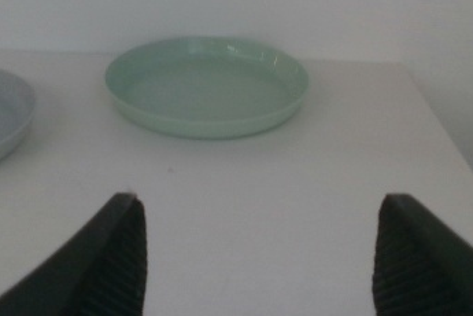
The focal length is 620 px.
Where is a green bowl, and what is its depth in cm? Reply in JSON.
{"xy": [200, 88], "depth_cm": 59.4}
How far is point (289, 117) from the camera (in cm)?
55.0
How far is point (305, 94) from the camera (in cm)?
55.3
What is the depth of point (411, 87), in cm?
62.2
